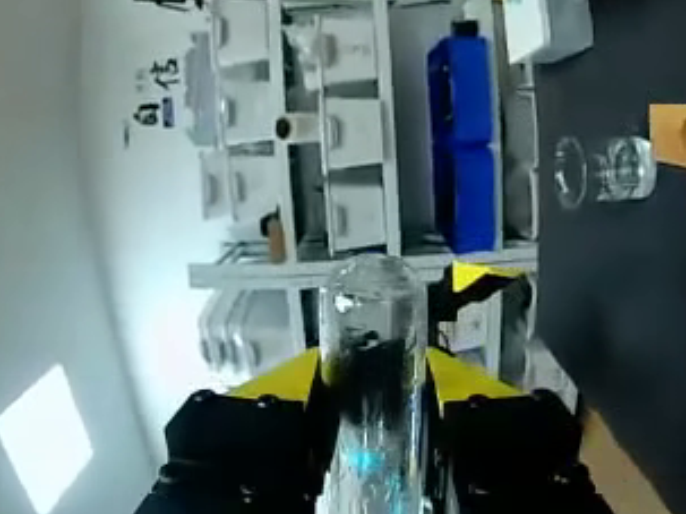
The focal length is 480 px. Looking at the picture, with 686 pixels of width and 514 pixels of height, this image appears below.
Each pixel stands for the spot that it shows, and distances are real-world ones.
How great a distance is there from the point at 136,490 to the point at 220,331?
5.670ft

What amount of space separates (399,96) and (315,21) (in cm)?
75.6

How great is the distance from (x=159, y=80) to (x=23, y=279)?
4.088 ft

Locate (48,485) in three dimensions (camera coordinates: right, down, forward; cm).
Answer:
(-143.3, 117.9, 182.0)

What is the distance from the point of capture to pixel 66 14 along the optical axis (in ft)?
6.759

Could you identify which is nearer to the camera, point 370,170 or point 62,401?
point 370,170

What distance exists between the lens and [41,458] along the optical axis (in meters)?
1.824

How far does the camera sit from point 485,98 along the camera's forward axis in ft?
5.449

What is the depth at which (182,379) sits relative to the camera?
2.786 meters

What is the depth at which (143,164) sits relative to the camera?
240.9 centimetres

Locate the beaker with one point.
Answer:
(605, 168)

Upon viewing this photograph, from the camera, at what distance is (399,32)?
2.141 metres

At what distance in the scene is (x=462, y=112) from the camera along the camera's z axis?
1.673 metres

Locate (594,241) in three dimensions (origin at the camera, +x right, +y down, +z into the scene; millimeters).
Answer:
(294, -11, 508)

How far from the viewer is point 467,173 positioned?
5.712ft

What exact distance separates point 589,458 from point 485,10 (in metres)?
2.177

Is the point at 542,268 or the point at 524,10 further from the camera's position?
the point at 542,268

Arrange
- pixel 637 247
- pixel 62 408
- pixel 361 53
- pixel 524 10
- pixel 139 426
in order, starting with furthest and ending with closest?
1. pixel 139 426
2. pixel 62 408
3. pixel 361 53
4. pixel 524 10
5. pixel 637 247
